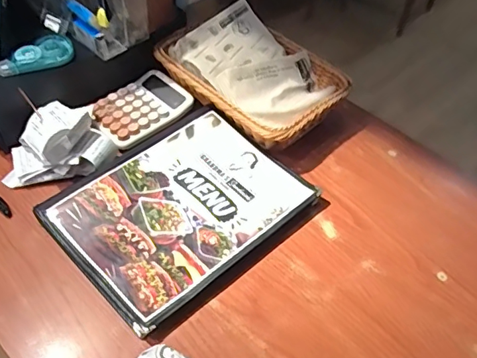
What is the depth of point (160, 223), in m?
0.650
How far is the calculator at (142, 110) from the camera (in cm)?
76.4
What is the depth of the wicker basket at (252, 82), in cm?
77.0
